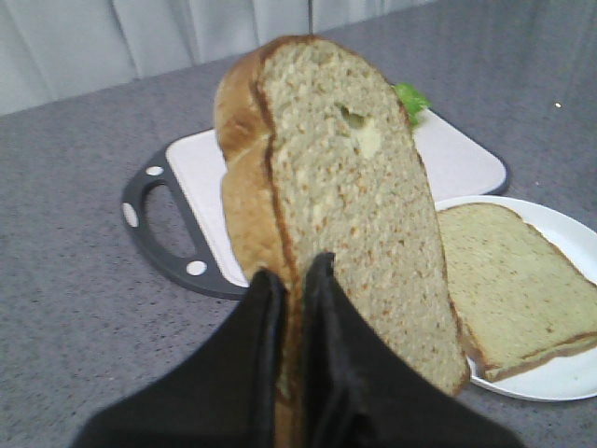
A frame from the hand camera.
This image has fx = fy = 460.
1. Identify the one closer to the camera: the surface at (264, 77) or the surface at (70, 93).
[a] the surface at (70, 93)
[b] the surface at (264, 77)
b
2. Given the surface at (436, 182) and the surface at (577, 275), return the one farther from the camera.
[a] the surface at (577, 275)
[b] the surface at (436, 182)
b
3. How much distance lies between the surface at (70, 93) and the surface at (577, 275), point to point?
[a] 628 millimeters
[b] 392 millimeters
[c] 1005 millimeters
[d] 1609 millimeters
a
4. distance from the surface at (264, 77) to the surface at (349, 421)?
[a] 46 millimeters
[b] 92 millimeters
b
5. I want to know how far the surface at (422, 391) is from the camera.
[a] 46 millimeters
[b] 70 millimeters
b
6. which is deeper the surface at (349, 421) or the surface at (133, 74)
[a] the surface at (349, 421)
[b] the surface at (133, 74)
b
